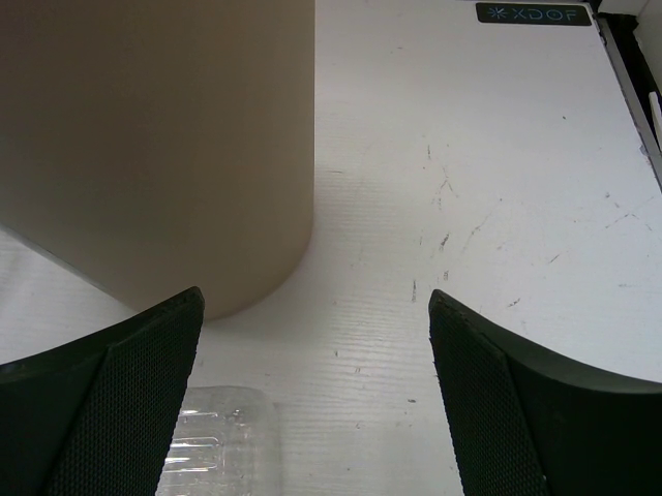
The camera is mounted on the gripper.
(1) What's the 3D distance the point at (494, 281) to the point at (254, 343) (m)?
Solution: 0.160 meters
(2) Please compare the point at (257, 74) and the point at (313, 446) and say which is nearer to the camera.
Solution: the point at (257, 74)
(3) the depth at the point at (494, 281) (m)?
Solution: 0.266 meters
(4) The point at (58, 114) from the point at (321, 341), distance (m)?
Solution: 0.185 meters
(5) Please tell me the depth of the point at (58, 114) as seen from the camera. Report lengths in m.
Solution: 0.098 meters
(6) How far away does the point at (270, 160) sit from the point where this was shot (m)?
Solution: 0.163 meters
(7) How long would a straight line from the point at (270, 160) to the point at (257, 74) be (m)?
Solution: 0.042 meters
